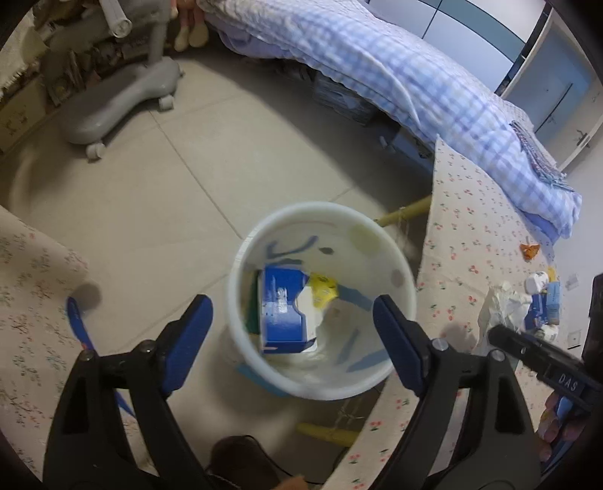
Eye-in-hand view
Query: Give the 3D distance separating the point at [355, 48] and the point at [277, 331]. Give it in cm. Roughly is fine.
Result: It comes to 68 cm.
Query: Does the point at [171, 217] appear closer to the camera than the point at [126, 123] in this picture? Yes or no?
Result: Yes.
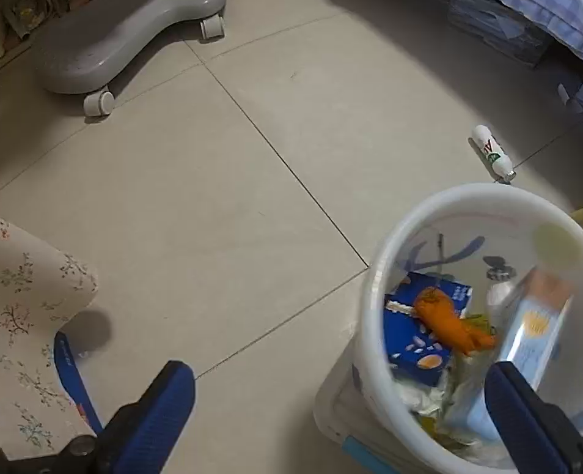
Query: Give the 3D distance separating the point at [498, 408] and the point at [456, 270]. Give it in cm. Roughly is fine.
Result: It comes to 24 cm.
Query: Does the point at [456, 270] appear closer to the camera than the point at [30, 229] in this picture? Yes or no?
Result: Yes.
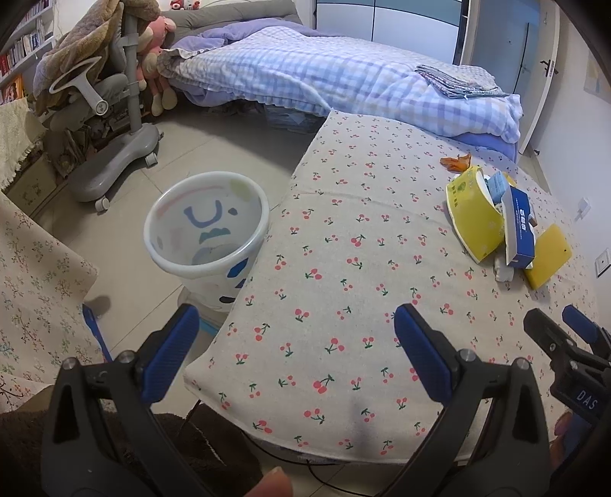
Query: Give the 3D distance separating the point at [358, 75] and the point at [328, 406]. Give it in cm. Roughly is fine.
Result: It comes to 70 cm.
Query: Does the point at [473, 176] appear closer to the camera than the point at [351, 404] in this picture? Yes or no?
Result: No.
